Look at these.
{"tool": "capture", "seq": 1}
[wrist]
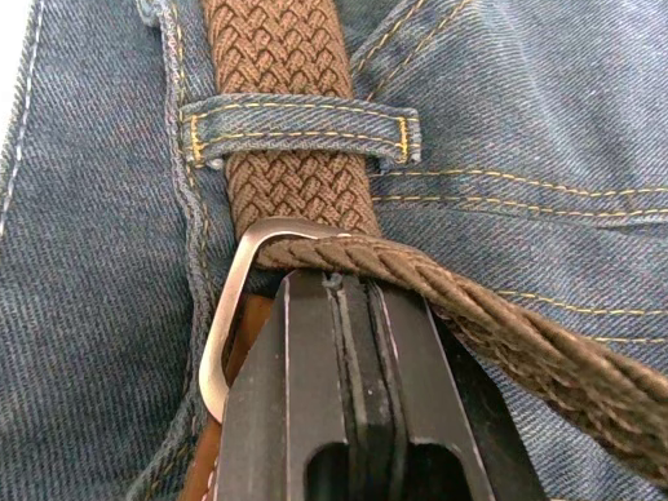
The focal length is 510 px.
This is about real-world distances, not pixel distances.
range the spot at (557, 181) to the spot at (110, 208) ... 98 millimetres
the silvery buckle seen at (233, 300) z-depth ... 84 millimetres
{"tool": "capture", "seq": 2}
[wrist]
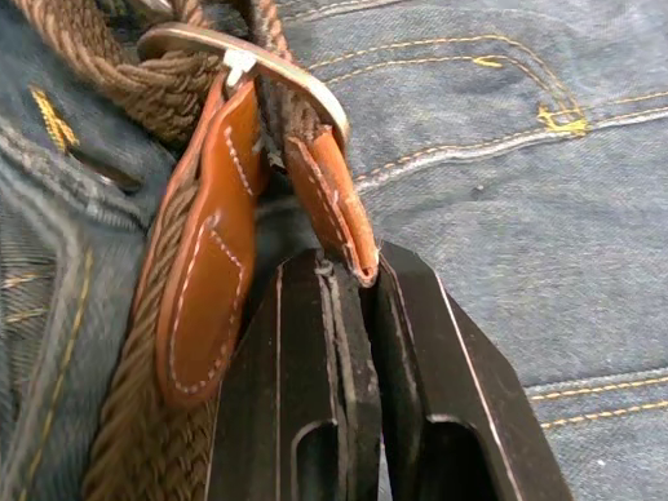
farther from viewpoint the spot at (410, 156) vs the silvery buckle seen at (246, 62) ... the spot at (410, 156)
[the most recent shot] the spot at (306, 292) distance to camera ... 73 millimetres
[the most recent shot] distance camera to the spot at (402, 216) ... 126 millimetres
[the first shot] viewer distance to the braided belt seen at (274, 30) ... 106 millimetres
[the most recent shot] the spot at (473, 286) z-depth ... 122 millimetres
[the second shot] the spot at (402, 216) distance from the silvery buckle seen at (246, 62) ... 54 millimetres
